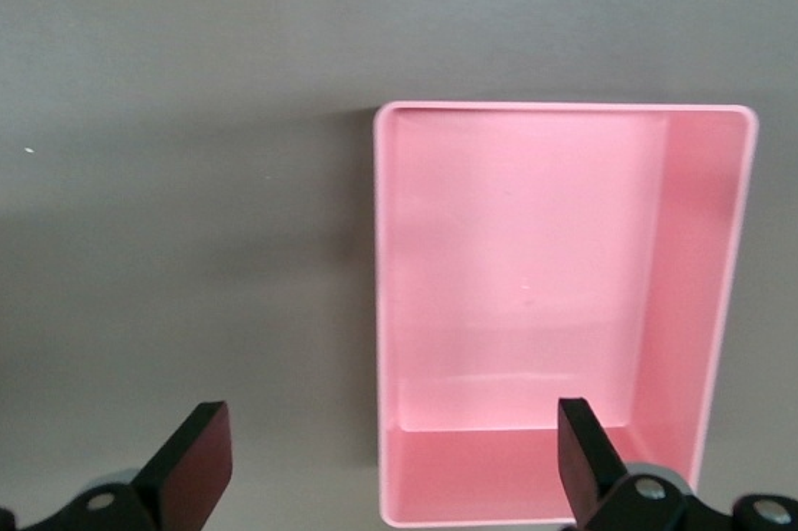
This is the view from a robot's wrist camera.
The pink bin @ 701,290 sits sixteen inches from the camera.
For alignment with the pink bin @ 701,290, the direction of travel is right.
